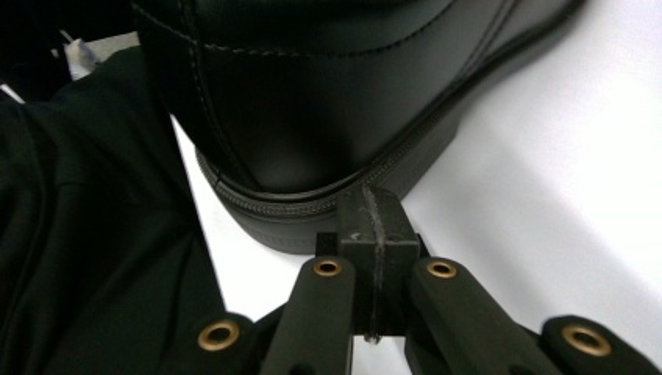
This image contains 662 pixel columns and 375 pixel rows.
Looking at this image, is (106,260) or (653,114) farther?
(106,260)

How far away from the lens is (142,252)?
25.5cm

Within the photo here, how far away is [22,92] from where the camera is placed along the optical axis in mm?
397

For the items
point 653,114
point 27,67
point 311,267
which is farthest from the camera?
point 27,67

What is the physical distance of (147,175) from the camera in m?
0.293

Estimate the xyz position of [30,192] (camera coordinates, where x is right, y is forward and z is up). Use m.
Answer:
(-0.204, 0.229, -0.004)

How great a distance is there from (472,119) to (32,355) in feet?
0.918

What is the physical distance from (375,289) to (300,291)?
23mm

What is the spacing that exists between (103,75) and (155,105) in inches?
2.67

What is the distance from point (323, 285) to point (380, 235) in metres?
0.020

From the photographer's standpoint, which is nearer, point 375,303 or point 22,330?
point 375,303

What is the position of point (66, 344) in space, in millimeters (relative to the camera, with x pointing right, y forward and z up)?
(-164, 209, -98)

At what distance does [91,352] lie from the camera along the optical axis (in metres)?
0.210

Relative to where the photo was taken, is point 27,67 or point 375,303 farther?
point 27,67

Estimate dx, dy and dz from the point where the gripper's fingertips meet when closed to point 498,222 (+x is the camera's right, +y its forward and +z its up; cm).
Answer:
(6.4, 3.3, -0.9)

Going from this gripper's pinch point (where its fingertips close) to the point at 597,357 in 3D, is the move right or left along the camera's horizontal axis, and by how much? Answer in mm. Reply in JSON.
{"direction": "right", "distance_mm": 31}

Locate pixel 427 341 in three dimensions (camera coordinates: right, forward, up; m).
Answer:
(0.020, 0.069, -0.031)

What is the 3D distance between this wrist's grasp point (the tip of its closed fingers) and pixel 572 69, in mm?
137

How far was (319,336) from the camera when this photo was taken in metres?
0.052

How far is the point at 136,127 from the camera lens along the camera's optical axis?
31.0 cm

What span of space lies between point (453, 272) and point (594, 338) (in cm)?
2.3

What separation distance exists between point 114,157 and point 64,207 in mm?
69

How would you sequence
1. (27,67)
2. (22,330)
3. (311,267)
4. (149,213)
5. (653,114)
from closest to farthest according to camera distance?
(311,267) < (653,114) < (22,330) < (149,213) < (27,67)

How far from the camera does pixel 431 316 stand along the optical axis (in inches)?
2.39

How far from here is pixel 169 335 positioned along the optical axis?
223 millimetres

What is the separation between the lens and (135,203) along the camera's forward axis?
0.275 metres

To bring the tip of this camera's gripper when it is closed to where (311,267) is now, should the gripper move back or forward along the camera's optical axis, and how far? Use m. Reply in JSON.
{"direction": "back", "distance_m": 0.043}
